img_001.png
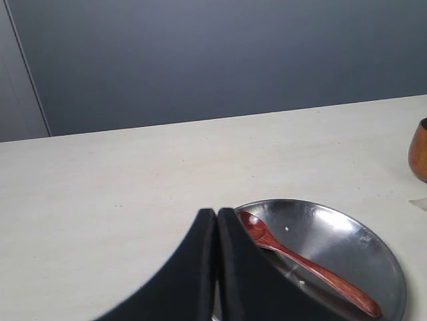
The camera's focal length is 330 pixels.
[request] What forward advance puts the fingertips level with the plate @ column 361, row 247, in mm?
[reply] 185 mm forward.
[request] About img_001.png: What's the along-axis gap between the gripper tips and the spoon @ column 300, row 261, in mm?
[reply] The spoon @ column 300, row 261: 167 mm.
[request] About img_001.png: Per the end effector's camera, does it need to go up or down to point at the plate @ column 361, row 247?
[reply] Should be down.
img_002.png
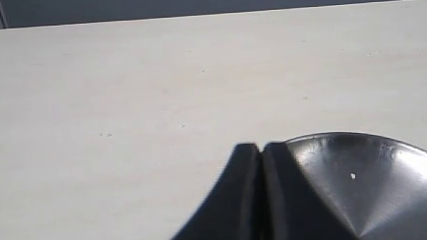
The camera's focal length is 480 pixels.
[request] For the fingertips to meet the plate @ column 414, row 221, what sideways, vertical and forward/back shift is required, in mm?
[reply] 111 mm right, 163 mm down and 181 mm forward.
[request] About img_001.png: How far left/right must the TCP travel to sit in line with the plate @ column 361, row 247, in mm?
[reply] That's 153 mm right.
